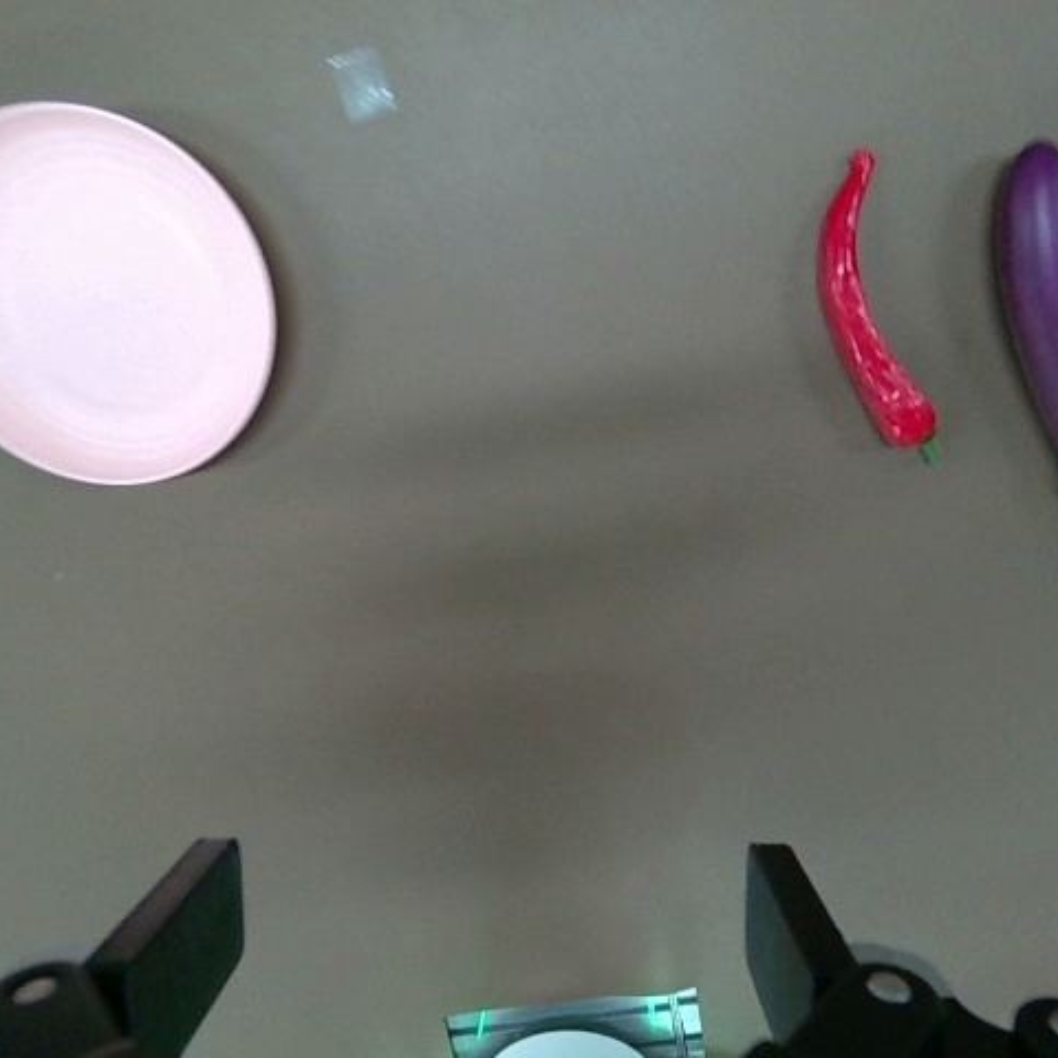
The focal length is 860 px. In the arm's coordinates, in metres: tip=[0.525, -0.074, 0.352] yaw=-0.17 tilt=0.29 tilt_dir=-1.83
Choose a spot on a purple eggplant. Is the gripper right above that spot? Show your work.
Purple eggplant: at (1037, 225)
Spot straight below the gripper: (546, 421)
Gap right in the picture ~ 0.250 m
Gap up in the picture ~ 0.104 m
Picture right, in the arm's axes = (cos(yaw), sin(yaw)) = (cos(-0.17), sin(-0.17)) = (0.986, -0.169)
Picture up, in the arm's axes = (-sin(yaw), cos(yaw)) = (0.169, 0.986)
Move = gap right * picture right + gap up * picture up = 0.250 * (0.986, -0.169) + 0.104 * (0.169, 0.986) = (0.264, 0.060) m
Goal = tip + move = (0.525, -0.074) + (0.264, 0.060) = (0.789, -0.014) m
Length of the move = sqrt(0.264**2 + 0.060**2) = 0.271 m
Lined up (within 0.02 m)? 0.271 >= 0.02, so no
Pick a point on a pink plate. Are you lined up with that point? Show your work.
Pink plate: at (87, 298)
Spot straight below the gripper: (546, 421)
Gap right in the picture ~ -0.251 m
Gap up in the picture ~ 0.076 m
Picture right, in the arm's axes = (cos(yaw), sin(yaw)) = (cos(-0.17), sin(-0.17)) = (0.986, -0.169)
Picture up, in the arm's axes = (-sin(yaw), cos(yaw)) = (0.169, 0.986)
Move = gap right * picture right + gap up * picture up = -0.251 * (0.986, -0.169) + 0.076 * (0.169, 0.986) = (-0.235, 0.117) m
Goal = tip + move = (0.525, -0.074) + (-0.235, 0.117) = (0.290, 0.043) m
Length of the move = sqrt((-0.235)**2 + 0.117**2) = 0.263 m
Lined up (within 0.02 m)? 0.263 >= 0.02, so no
